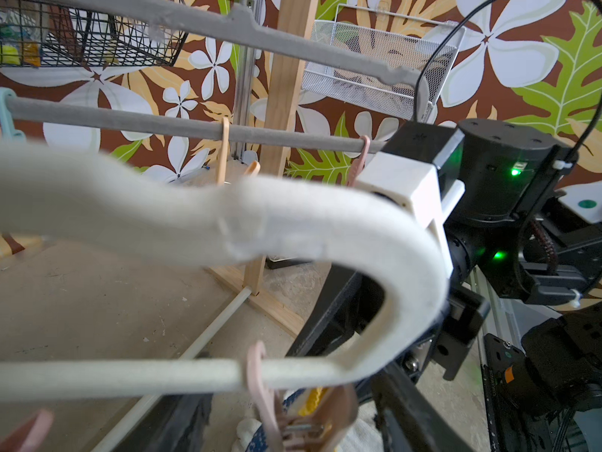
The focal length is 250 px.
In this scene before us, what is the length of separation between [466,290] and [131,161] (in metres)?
0.59

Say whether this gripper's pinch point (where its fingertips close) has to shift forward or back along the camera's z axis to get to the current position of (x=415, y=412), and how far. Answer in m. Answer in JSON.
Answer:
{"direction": "back", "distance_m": 0.029}

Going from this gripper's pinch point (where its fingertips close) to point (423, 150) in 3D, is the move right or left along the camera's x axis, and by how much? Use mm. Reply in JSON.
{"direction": "right", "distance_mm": 56}

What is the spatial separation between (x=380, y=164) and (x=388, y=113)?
0.53 meters

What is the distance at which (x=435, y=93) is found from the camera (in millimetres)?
518

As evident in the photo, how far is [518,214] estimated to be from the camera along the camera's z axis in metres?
0.18

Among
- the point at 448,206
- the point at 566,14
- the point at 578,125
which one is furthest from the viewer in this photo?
the point at 578,125

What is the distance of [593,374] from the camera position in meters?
0.31

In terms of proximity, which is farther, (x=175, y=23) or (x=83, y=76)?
(x=83, y=76)

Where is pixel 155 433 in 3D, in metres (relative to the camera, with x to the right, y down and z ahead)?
(-0.034, 0.046, 0.059)

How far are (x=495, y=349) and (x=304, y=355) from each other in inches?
19.75

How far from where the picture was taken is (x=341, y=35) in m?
0.56

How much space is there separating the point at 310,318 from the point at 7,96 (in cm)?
19.8

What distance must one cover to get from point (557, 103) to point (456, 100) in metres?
0.16

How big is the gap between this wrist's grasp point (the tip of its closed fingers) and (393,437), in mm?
37

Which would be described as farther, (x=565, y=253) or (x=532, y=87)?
(x=532, y=87)

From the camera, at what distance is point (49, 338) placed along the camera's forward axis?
307 mm

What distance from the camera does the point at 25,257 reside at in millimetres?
373

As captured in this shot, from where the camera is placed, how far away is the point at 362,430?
11.92 inches

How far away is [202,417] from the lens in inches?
3.36

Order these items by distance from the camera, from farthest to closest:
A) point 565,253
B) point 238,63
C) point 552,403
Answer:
point 238,63 → point 552,403 → point 565,253

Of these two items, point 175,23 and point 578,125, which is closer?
point 175,23

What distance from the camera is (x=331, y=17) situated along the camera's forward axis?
1.799ft

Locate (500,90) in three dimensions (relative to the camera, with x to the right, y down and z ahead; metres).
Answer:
(0.375, -0.239, 0.481)

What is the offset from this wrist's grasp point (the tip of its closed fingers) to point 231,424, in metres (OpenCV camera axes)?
(-0.079, 0.168, 0.201)

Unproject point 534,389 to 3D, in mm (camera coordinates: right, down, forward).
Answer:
(329, 215, 367)

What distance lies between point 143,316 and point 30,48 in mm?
302
